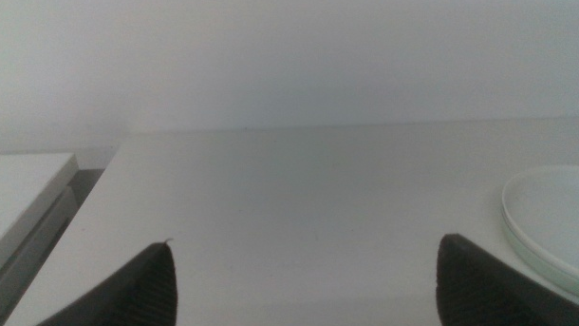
point (24,186) z distance from camera (mm) = 523
distance from camera to point (159,256) (mm) = 106
point (461,167) distance from viewpoint (mm) = 521
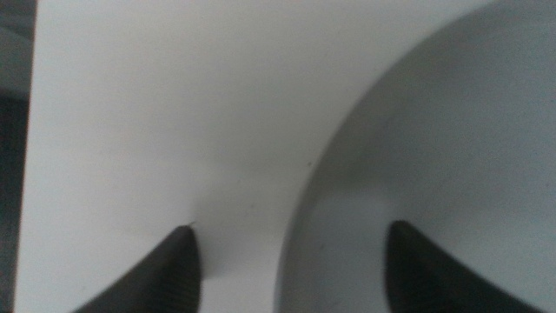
point (82,144) z distance from camera (mm) = 131
distance from camera to point (402,87) (mm) = 141
point (385,128) distance from viewpoint (mm) = 141
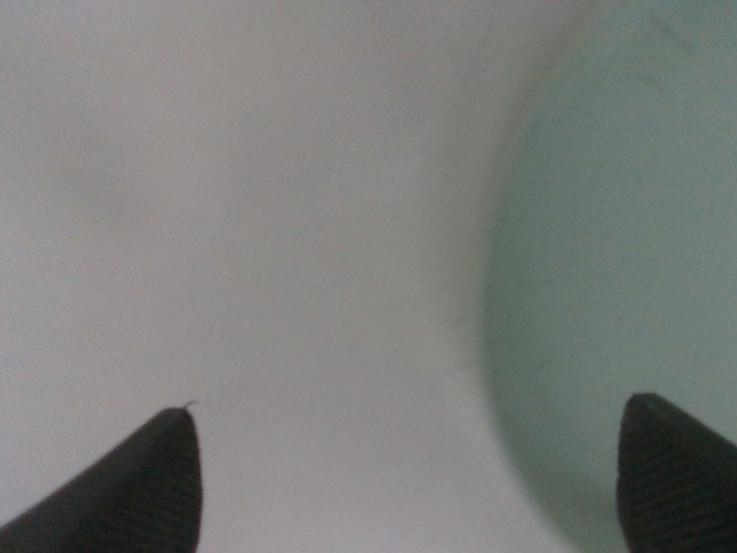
point (209,495) z distance from camera (mm) = 182
distance from camera to point (731,183) (mm) = 187
point (548,492) distance from viewpoint (mm) = 191
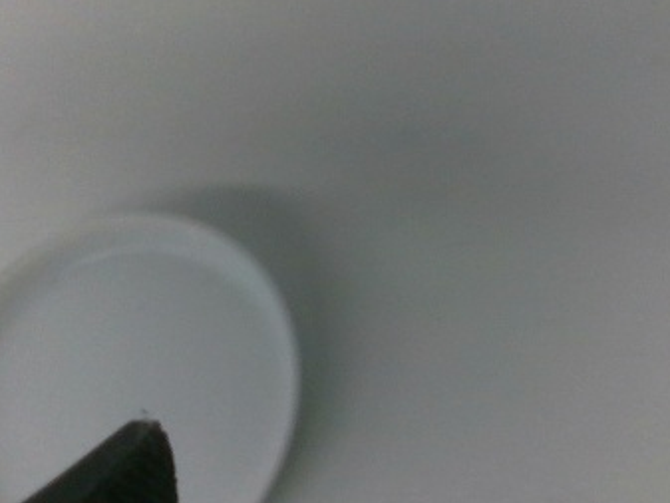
point (289,342) z distance from camera (mm) = 433
distance from camera to point (16,420) (mm) = 455
point (484,378) distance from viewpoint (mm) = 412
